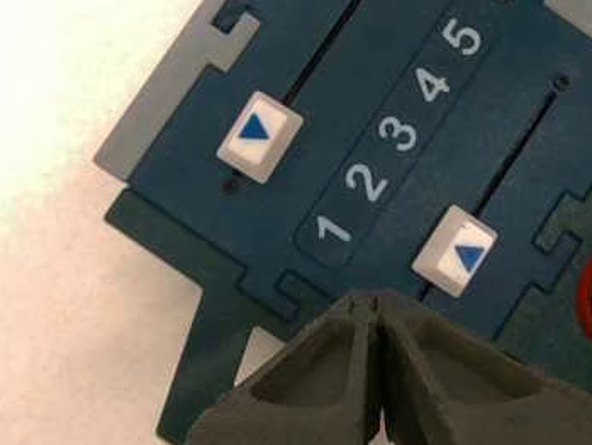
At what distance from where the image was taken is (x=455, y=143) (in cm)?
20.1

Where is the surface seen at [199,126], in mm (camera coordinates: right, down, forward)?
(-26, -26, 197)

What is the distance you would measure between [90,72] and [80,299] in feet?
0.20

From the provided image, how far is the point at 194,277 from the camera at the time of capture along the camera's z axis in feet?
0.66

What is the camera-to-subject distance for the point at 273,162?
196mm

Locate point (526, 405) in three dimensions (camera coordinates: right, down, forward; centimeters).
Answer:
(2.7, 2.1, 8.7)

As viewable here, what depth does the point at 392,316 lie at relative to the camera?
12.1cm

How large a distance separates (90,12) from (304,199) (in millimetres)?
76

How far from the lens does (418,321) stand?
11.8 cm

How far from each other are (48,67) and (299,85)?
2.63 inches

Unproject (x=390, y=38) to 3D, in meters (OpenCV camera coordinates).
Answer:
(0.026, -0.051, 0.199)

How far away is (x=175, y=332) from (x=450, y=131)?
0.09m

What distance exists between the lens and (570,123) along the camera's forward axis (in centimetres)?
20.2

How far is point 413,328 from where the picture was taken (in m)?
0.12

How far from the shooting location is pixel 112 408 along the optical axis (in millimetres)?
204

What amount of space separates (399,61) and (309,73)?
0.99 inches

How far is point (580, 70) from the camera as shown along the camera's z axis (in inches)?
7.95

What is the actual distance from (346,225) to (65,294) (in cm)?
7.9
